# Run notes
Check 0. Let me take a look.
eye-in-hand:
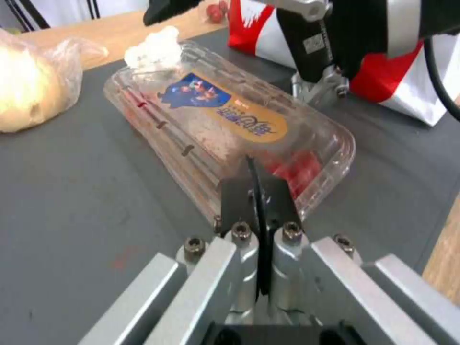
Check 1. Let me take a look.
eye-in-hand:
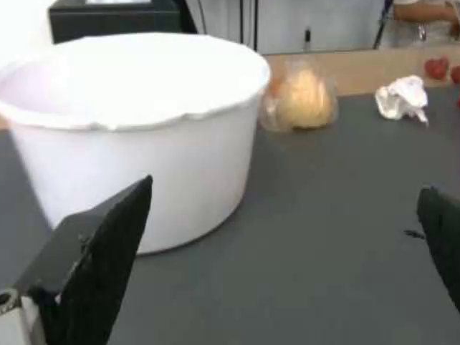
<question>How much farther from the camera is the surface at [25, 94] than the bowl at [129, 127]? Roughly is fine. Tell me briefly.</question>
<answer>11 centimeters farther.</answer>
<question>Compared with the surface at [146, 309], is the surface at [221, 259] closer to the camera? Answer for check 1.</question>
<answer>no</answer>
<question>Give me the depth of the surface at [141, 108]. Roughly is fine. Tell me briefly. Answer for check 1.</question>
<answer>42 centimeters or so.</answer>
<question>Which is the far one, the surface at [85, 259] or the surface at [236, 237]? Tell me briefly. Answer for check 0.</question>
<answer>That would be the surface at [85, 259].</answer>
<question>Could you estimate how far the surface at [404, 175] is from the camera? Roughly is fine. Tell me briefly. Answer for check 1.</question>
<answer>It's about 37 centimeters away.</answer>
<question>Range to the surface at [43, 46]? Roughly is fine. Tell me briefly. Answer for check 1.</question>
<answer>Roughly 70 centimeters.</answer>
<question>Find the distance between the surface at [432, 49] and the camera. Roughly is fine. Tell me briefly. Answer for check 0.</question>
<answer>Estimated at 18 centimeters.</answer>
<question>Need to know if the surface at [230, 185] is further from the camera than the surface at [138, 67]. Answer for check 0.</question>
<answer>no</answer>
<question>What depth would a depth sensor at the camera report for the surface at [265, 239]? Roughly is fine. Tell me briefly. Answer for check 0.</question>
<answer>I'd estimate 10 centimeters.</answer>
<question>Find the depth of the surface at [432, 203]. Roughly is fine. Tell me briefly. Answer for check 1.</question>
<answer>Depth: 11 centimeters.</answer>
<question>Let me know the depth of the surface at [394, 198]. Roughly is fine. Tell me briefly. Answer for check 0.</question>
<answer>It's 17 centimeters away.</answer>
